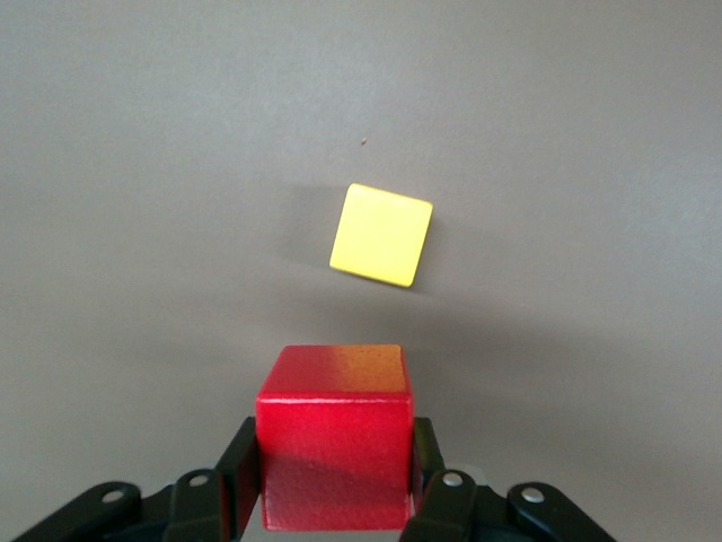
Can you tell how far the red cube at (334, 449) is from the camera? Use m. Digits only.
0.136
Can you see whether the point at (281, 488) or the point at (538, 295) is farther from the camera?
point at (538, 295)
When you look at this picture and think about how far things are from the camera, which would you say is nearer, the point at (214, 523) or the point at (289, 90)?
point at (214, 523)
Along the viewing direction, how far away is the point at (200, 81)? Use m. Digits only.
0.285
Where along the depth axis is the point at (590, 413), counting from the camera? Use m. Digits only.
0.319
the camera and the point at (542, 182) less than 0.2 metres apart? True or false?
false
